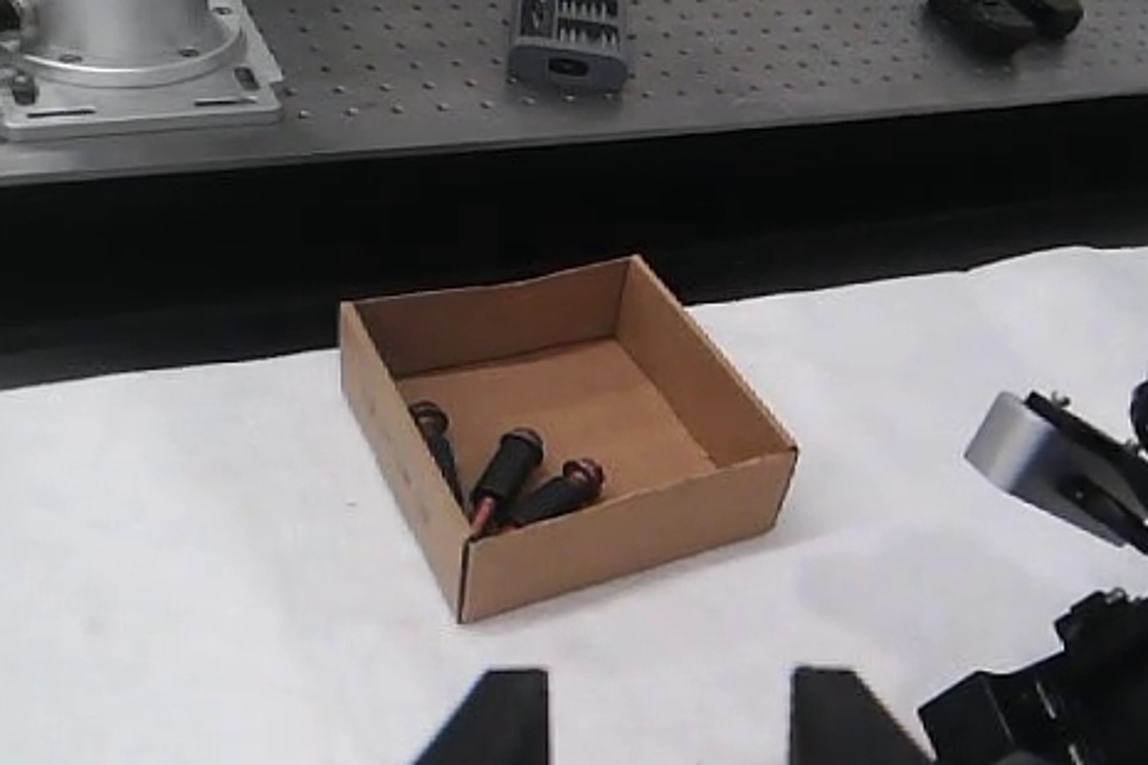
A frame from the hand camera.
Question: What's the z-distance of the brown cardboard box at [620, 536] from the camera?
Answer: Its depth is about 47.8cm.

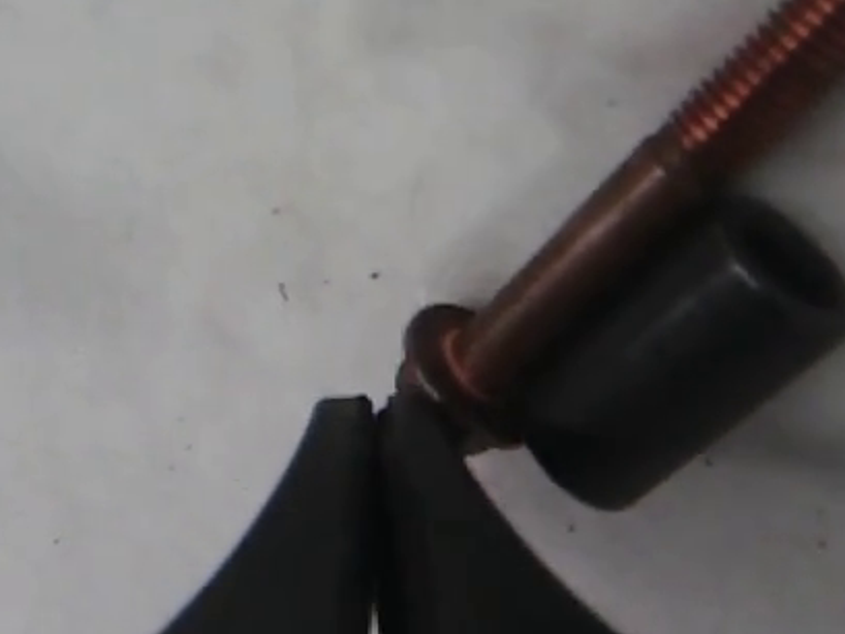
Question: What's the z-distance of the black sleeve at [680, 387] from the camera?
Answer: Its depth is about 10.3cm.

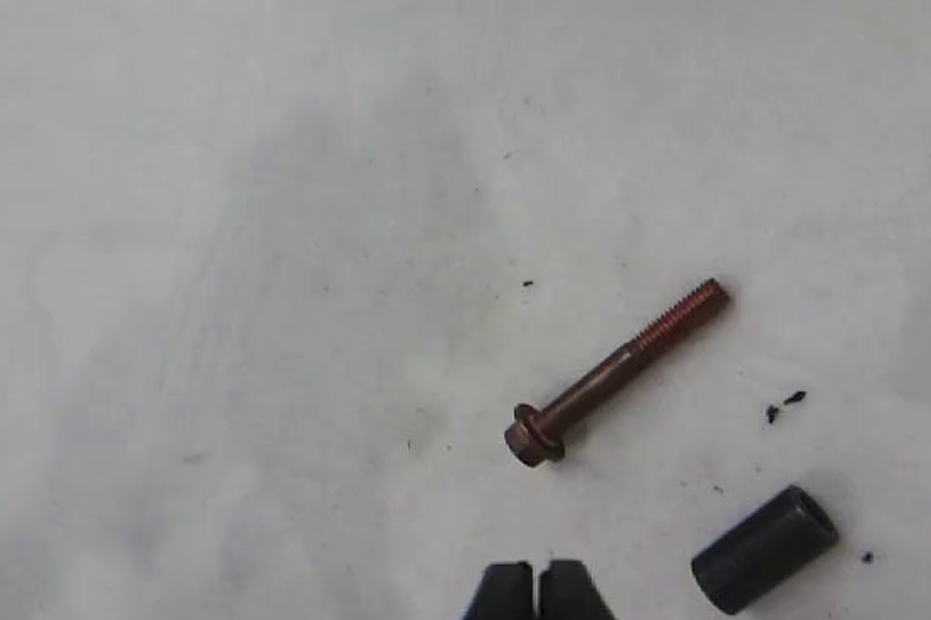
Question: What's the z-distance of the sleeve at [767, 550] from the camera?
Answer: Its depth is about 19.7cm.

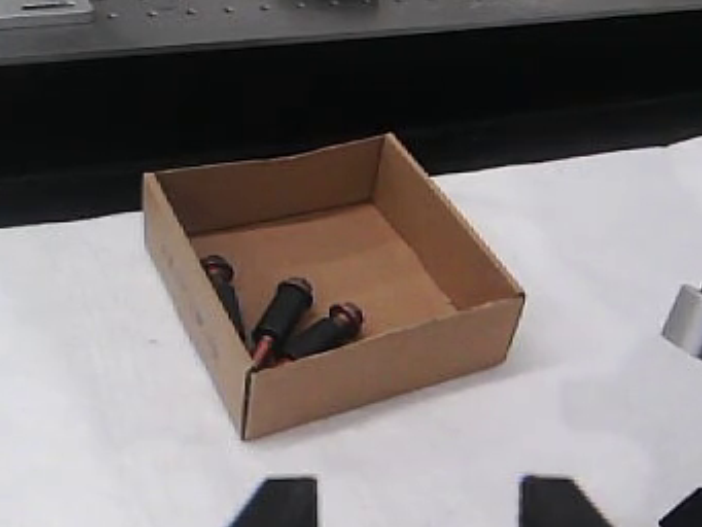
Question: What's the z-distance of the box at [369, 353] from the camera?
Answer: Its depth is about 46.7cm.

